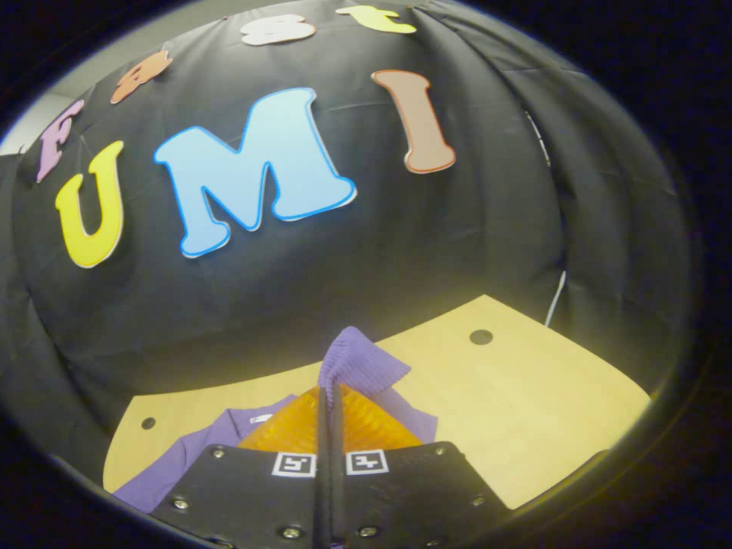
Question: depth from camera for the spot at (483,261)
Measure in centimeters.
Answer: 58.7 cm

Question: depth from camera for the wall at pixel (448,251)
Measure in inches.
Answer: 21.2 in

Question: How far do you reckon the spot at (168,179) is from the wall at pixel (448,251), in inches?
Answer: 24.2 in

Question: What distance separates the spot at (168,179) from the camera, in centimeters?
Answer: 31.3 cm

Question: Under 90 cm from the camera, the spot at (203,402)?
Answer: yes

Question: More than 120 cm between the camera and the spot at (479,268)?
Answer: no

